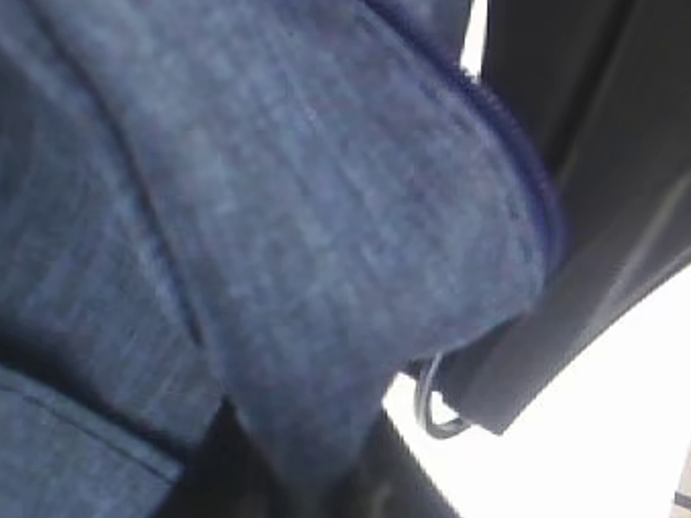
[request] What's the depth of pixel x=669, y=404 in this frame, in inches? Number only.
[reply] 13.1
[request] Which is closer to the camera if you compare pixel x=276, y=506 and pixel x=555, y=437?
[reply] pixel x=276, y=506
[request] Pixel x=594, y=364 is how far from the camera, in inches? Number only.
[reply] 12.7
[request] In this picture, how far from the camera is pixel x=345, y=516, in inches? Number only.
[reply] 3.5
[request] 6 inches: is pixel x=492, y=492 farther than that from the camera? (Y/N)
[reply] Y.
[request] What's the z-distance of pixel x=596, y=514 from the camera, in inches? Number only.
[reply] 12.1
